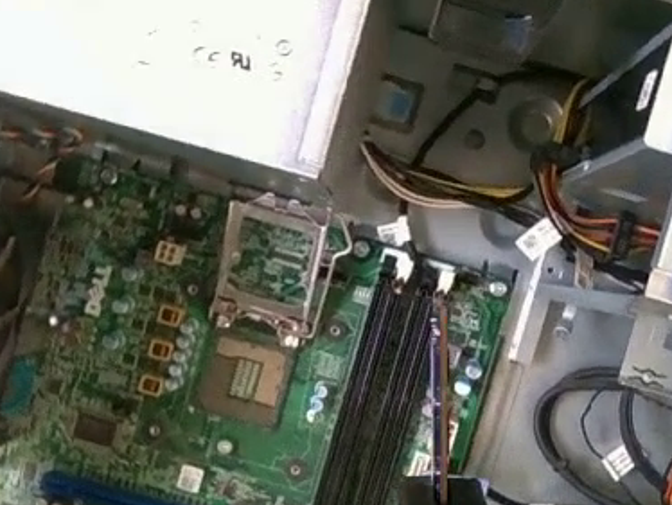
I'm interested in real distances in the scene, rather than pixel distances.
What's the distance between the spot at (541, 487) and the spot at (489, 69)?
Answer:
It's about 22.4cm.
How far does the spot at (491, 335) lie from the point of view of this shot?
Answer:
The depth is 35.8cm.
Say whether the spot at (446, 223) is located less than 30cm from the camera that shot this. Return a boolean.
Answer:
False
